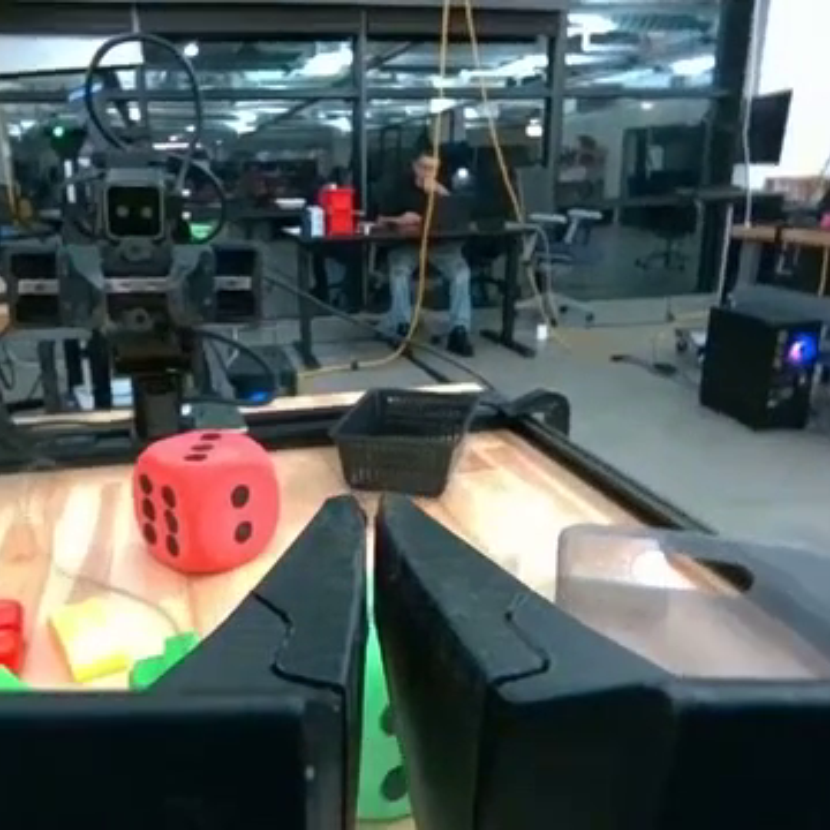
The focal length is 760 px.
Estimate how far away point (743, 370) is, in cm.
306.7
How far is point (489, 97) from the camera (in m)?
4.532
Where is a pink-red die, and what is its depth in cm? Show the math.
Position in the image: (204, 483)
Edge pixels: (137, 502), (277, 502)
Apparent span = 277 − 137 = 140 px
Physical span ≈ 10.0 cm
Depth = focal length × physical span / apparent span = 760 × 10.0 / 140 = 54.3 cm
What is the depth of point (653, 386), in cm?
367.5
